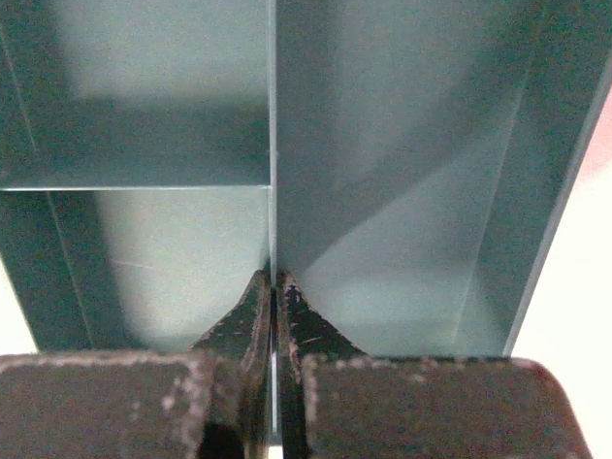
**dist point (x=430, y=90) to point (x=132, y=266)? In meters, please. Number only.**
0.13

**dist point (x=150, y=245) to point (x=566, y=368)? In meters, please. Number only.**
0.23

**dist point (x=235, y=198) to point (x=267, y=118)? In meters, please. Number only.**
0.03

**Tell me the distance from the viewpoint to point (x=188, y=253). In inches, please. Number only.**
6

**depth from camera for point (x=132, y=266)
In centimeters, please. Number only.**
16

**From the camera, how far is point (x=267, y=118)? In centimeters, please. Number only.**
14

